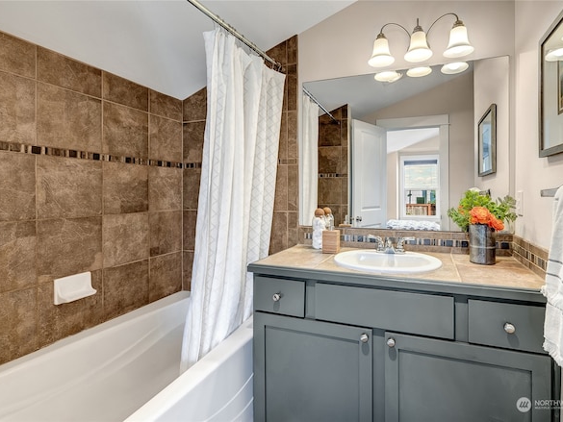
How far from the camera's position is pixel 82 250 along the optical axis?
1.80 m

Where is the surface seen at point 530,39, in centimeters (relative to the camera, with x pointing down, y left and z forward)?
(-75, -109, 143)

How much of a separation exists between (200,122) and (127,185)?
0.74m

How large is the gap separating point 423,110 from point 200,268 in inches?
59.1

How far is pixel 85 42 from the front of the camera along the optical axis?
1.69 metres

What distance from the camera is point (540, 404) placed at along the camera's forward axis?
1114 millimetres

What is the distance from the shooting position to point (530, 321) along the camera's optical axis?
1.12 metres

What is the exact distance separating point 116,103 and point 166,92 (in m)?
0.44

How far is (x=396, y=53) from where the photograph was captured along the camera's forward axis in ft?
6.21

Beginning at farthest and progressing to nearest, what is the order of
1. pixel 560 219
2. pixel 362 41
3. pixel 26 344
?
pixel 362 41 > pixel 26 344 > pixel 560 219

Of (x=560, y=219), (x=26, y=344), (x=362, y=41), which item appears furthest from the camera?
(x=362, y=41)

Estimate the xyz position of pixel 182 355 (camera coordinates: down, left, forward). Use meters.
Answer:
(0.74, 0.51, 1.67)

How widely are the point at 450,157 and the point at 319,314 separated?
3.72 ft

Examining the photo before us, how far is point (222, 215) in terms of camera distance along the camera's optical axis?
164 cm

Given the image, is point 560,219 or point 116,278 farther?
point 116,278

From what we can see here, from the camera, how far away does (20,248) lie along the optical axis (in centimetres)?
153

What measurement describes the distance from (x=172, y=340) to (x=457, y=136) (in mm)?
2146

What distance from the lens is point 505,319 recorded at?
3.78 feet

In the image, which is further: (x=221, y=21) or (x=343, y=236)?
(x=343, y=236)

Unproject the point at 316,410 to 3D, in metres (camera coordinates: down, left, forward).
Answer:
(0.87, -0.15, 1.42)

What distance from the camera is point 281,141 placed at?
7.18 ft

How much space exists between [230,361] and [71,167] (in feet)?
4.24
